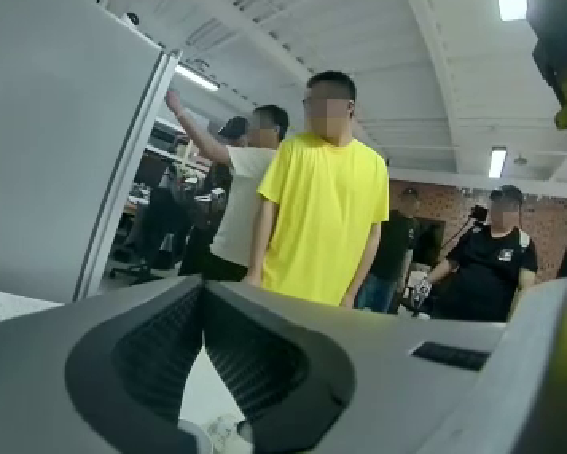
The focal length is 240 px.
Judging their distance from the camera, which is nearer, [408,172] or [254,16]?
[254,16]

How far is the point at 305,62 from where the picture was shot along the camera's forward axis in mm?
2416

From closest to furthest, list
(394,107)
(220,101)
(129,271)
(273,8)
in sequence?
1. (273,8)
2. (129,271)
3. (394,107)
4. (220,101)

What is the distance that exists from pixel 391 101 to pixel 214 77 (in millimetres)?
2548

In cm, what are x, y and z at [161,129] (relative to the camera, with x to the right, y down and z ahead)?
(-178.4, -140.8, 304.8)

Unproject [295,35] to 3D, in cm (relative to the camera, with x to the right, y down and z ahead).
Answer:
(24.2, -186.1, 196.7)

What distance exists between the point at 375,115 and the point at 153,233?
330.6 centimetres

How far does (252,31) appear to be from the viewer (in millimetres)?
1774

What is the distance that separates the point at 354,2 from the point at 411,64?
961mm

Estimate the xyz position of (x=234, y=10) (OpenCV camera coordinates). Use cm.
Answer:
(-32.1, -197.0, 161.2)

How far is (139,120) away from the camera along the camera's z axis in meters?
0.504

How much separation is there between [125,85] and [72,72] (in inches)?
5.52

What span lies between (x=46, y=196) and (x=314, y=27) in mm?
2476

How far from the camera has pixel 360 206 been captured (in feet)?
3.643

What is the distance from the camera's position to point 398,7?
141.3 cm

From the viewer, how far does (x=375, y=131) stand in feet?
12.681

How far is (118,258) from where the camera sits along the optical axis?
7.918 ft

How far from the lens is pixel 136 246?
1.834 m

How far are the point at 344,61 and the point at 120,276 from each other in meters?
3.281

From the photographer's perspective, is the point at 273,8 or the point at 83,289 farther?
the point at 273,8

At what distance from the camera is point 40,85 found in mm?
270

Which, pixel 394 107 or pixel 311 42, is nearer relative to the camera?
pixel 311 42

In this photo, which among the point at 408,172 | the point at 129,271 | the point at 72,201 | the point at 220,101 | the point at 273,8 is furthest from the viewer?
the point at 408,172
